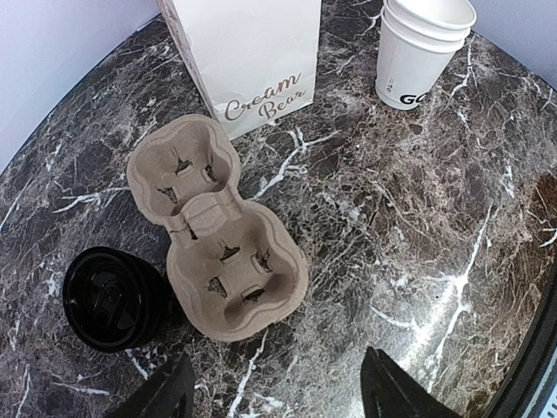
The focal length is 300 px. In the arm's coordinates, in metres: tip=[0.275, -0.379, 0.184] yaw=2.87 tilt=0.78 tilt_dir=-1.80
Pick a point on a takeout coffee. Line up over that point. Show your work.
Takeout coffee: at (113, 296)
Spot straight below the gripper: (287, 338)
Offset right in the picture ≈ -0.148 m
Offset up in the picture ≈ 0.031 m
Picture right, in the arm's axes = (cos(yaw), sin(yaw)) = (cos(2.87), sin(2.87)) = (-0.963, 0.268)
Picture up, in the arm's axes = (-sin(yaw), cos(yaw)) = (-0.268, -0.963)
Move = offset right × picture right + offset up × picture up = -0.148 × (-0.963, 0.268) + 0.031 × (-0.268, -0.963) = (0.134, -0.070) m
Target = tip + move = (0.275, -0.379) + (0.134, -0.070) = (0.409, -0.449) m
Distance to move = √(0.134² + (-0.070)²) = 0.151 m
Lined up already (within 0.02 m)? 0.151 ≥ 0.02, so no
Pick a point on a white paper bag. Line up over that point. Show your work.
White paper bag: at (252, 60)
Spot straight below the gripper: (287, 338)
Offset right in the picture ≈ -0.019 m
Offset up in the picture ≈ 0.218 m
Picture right, in the arm's axes = (cos(yaw), sin(yaw)) = (cos(2.87), sin(2.87)) = (-0.963, 0.268)
Picture up, in the arm's axes = (-sin(yaw), cos(yaw)) = (-0.268, -0.963)
Move = offset right × picture right + offset up × picture up = -0.019 × (-0.963, 0.268) + 0.218 × (-0.268, -0.963) = (-0.040, -0.215) m
Target = tip + move = (0.275, -0.379) + (-0.040, -0.215) = (0.235, -0.594) m
Distance to move = √((-0.040)² + (-0.215)²) = 0.219 m
Lined up already (within 0.02 m)? 0.219 ≥ 0.02, so no
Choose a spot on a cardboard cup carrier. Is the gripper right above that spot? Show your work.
Cardboard cup carrier: at (218, 253)
Spot straight below the gripper: (287, 338)
Offset right in the picture ≈ -0.062 m
Offset up in the picture ≈ 0.077 m
Picture right, in the arm's axes = (cos(yaw), sin(yaw)) = (cos(2.87), sin(2.87)) = (-0.963, 0.268)
Picture up, in the arm's axes = (-sin(yaw), cos(yaw)) = (-0.268, -0.963)
Move = offset right × picture right + offset up × picture up = -0.062 × (-0.963, 0.268) + 0.077 × (-0.268, -0.963) = (0.039, -0.091) m
Target = tip + move = (0.275, -0.379) + (0.039, -0.091) = (0.314, -0.470) m
Distance to move = √(0.039² + (-0.091)²) = 0.099 m
Lined up (within 0.02 m)? 0.099 ≥ 0.02, so no
